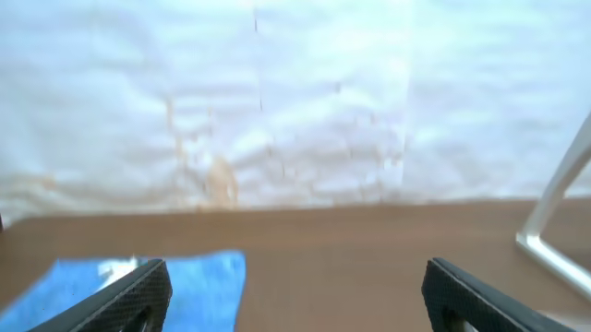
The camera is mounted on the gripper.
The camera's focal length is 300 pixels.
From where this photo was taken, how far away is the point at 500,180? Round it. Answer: about 67 cm
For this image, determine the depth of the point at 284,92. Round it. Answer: about 60 cm
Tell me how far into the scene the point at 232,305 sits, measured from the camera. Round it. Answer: about 38 cm
